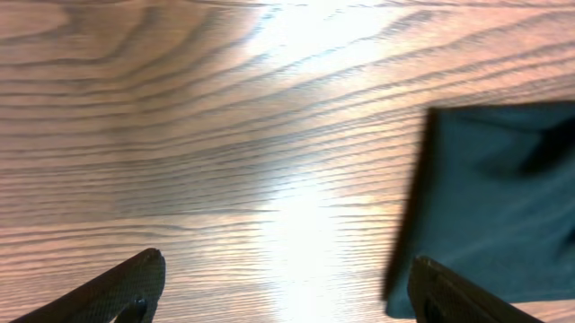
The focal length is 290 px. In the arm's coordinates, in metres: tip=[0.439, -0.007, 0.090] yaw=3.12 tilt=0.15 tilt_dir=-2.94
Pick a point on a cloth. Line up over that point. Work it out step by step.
Cloth: at (490, 216)
Where the gripper would land: (264, 152)
Gap right in the image ~ 0.180 m
Gap up in the image ~ -0.064 m
Image right, in the arm's axes = (cos(yaw), sin(yaw)) = (cos(3.12), sin(3.12)) = (-1.000, 0.022)
Image up, in the arm's axes = (-sin(yaw), cos(yaw)) = (-0.022, -1.000)
Move = gap right * image right + gap up * image up = 0.180 * (-1.000, 0.022) + (-0.064) * (-0.022, -1.000) = (-0.179, 0.068) m
New position = tip + move = (0.439, -0.007) + (-0.179, 0.068) = (0.260, 0.061) m
Distance to move = sqrt((-0.179)**2 + 0.068**2) = 0.191 m
Lined up already (within 0.02 m)? 0.191 >= 0.02, so no
